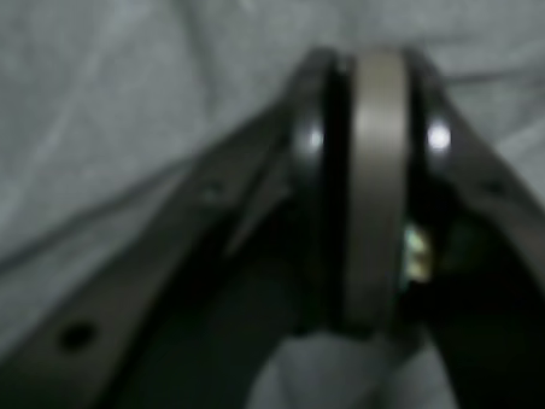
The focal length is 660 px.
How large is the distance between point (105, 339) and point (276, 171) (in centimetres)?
3.8

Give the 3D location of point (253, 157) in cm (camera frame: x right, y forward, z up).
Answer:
(-0.2, 9.4, 0.7)

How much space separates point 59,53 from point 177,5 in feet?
0.07

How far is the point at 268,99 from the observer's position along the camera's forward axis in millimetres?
113

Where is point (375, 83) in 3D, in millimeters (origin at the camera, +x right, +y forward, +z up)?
(16, 98, 19)

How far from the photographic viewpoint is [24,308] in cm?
9.8

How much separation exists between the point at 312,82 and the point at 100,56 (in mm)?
33

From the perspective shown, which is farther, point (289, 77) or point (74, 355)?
point (289, 77)

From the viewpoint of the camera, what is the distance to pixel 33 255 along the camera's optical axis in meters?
0.10

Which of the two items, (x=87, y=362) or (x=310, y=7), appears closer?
(x=87, y=362)

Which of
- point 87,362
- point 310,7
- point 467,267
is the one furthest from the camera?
point 310,7

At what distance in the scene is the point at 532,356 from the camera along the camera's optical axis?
70 mm

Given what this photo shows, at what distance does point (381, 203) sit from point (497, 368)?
29 mm

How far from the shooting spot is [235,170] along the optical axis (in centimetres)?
9.1

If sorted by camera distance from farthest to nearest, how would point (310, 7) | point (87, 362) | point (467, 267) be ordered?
1. point (310, 7)
2. point (467, 267)
3. point (87, 362)

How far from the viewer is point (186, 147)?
0.10m

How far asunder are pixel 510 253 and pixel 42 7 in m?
0.07

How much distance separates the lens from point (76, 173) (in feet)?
0.32

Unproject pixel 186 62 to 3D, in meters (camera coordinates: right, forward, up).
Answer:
(-0.014, 0.106, 0.023)

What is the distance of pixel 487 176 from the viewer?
0.279ft

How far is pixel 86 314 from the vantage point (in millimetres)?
68

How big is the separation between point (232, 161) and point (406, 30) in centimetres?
5.6

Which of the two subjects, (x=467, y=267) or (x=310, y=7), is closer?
(x=467, y=267)
